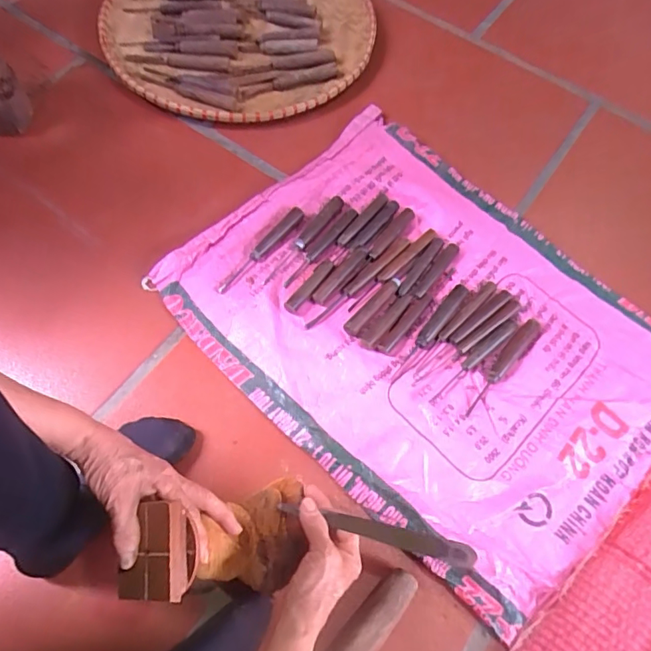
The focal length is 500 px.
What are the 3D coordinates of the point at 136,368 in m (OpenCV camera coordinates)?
(-0.249, 0.056, 0.655)

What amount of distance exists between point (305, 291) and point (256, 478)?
25.8cm

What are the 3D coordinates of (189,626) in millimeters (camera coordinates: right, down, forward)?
(-148, 327, 547)

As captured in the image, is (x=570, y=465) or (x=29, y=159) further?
(x=29, y=159)

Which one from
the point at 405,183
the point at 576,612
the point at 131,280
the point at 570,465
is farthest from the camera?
the point at 405,183

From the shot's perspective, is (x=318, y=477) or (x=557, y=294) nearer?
(x=318, y=477)

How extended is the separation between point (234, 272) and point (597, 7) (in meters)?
0.869

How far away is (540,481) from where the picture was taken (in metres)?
0.618

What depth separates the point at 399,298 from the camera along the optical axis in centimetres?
71.7

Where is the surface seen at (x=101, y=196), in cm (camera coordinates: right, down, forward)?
(-33.6, -19.3, 73.9)

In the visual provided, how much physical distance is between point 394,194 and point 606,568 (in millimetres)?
559

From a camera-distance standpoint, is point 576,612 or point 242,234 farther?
point 242,234

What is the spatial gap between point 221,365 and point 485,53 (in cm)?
70.9

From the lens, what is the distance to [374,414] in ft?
2.130

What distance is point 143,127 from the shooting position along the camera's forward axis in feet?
2.545

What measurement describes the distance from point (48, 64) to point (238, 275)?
0.501m

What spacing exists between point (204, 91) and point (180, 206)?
228 mm

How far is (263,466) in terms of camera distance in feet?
2.038

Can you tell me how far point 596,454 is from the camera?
0.636 m

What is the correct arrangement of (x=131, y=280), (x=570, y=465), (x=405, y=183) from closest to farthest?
(x=570, y=465) < (x=131, y=280) < (x=405, y=183)

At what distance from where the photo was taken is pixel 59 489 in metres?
0.460

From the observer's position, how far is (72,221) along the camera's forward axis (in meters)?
0.730

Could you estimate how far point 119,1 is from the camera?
86.9cm
